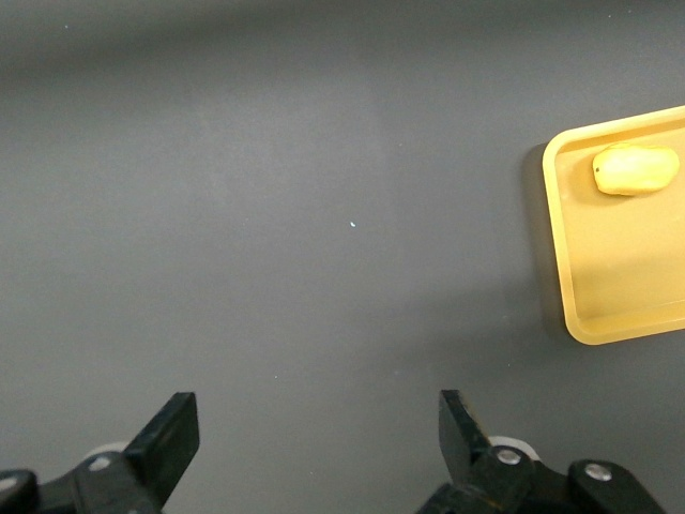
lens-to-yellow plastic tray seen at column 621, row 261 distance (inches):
21
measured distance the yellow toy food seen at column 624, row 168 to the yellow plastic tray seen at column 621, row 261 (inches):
5
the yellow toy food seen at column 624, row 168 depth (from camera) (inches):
19
